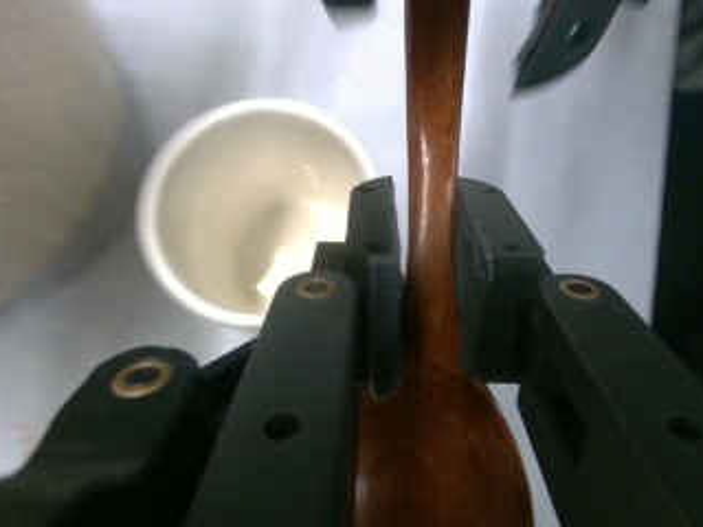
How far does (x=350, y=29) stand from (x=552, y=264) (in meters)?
0.138

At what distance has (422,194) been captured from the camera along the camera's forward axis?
98 millimetres

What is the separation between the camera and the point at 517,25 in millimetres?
213

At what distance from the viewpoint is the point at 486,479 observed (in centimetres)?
8.8

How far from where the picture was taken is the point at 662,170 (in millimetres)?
192

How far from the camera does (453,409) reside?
92 mm

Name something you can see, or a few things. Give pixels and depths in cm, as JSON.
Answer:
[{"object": "white cup", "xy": [242, 209], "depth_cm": 16.9}, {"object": "brown wooden spoon", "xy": [433, 132], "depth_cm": 9.6}]

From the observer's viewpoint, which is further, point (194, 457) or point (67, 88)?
point (67, 88)

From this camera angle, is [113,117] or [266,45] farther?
[266,45]

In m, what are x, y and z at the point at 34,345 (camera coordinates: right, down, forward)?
(-0.122, 0.032, 0.191)

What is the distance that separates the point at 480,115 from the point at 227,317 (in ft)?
0.471

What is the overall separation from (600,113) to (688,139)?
15.1cm

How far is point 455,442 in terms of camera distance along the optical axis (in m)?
0.091

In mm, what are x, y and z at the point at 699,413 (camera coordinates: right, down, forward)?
(40, 17, 52)

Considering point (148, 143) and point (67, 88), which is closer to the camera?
point (67, 88)

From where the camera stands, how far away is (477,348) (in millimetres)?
86

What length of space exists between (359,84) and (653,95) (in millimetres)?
131

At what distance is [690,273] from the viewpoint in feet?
0.930
